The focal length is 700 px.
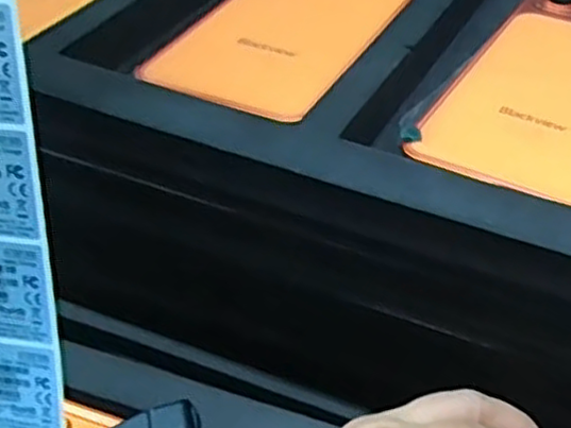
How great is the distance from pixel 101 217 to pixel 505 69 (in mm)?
174

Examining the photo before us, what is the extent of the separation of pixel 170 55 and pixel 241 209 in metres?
0.082

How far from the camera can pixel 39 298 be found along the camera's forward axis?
26.5cm

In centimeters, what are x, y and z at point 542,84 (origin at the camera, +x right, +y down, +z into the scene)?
(10.2, -5.2, 26.6)

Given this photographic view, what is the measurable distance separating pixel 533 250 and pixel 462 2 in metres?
0.154

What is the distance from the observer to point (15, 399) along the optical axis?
0.279 m

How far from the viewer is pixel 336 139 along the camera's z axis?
240mm

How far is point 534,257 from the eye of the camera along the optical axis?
0.198 meters

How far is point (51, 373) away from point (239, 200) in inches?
3.35

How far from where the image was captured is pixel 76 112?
0.900 ft

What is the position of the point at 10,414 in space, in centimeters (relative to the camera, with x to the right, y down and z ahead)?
(-9.0, 7.0, 28.2)

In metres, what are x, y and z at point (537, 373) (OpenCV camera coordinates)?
(0.090, 0.058, 0.239)

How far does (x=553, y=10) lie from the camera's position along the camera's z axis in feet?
0.995

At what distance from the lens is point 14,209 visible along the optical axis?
25.6cm

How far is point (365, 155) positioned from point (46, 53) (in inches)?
5.21

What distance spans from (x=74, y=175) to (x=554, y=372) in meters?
0.193

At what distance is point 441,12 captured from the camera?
0.291 m

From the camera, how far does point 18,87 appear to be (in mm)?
243
